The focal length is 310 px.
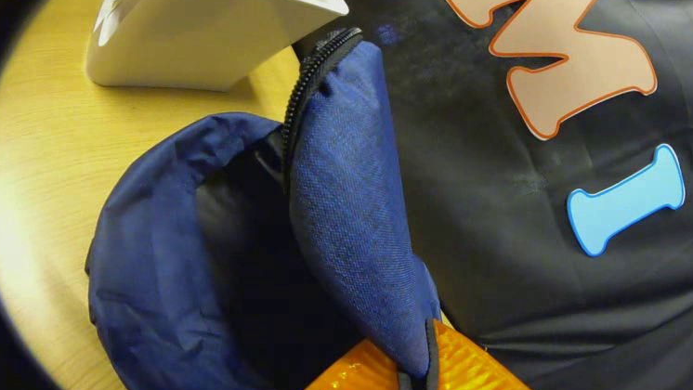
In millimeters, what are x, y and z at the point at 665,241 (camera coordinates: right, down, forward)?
(701, 129, 365)

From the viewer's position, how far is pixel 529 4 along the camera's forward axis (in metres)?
0.338

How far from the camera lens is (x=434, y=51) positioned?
0.461m

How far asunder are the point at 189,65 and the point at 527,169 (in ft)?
1.762

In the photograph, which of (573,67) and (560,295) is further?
(560,295)

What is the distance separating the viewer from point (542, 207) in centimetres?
46.4

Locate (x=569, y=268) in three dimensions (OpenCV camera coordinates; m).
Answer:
(0.457, 0.183, 0.476)

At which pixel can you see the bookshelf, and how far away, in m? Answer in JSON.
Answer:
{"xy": [209, 20], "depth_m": 0.183}

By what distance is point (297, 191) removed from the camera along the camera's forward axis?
8.5 cm

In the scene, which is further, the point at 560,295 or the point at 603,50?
the point at 560,295

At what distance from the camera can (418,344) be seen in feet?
0.287

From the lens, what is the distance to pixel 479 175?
496 mm

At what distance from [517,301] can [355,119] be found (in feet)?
2.167

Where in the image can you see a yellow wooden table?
[42,160]

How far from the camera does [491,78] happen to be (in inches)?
16.93

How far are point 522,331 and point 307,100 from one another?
0.776 meters

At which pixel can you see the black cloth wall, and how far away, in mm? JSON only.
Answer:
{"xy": [571, 271], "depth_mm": 476}

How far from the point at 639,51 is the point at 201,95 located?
699 mm

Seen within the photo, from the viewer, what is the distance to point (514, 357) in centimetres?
61.4

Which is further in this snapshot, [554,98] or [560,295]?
[560,295]
